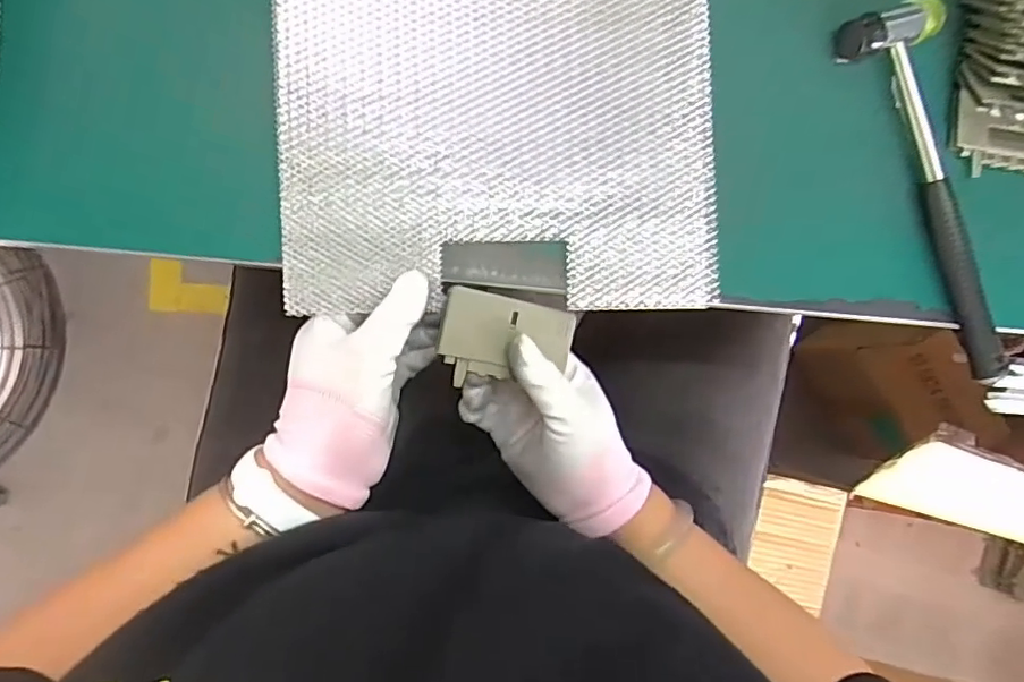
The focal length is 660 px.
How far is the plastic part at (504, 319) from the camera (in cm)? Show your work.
Opposite edges: (439, 336), (573, 336)
True size ≈ 8.1 cm
Apparent size = 573 - 439 = 134 px
Distance from the camera = focal length × true size / apparent size = 660 × 8.1 / 134 = 39.9 cm
